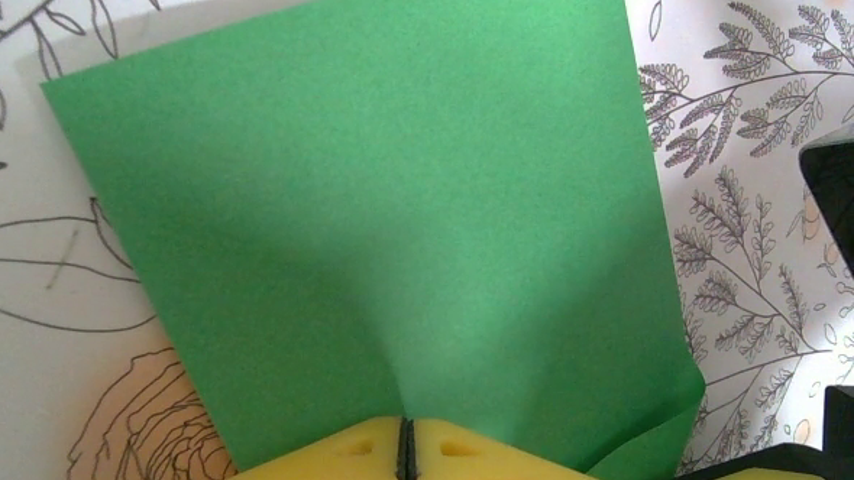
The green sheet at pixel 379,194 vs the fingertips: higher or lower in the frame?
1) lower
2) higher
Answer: 2)
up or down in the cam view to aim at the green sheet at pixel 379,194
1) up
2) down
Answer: 1)
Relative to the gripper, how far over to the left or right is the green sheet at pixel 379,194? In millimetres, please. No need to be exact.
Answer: 4 mm to the left
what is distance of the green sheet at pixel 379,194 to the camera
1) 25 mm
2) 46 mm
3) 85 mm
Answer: 3)
